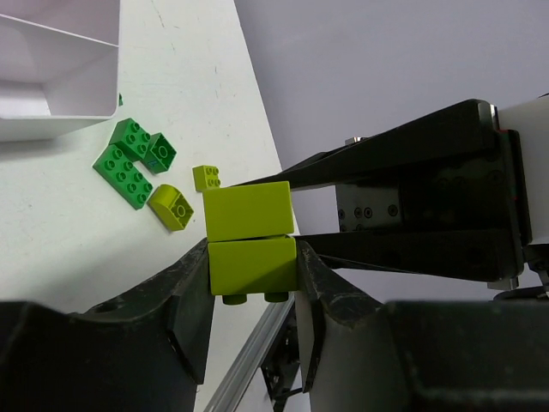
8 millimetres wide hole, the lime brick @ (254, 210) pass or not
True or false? false
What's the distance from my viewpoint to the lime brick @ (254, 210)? about 12.3 centimetres
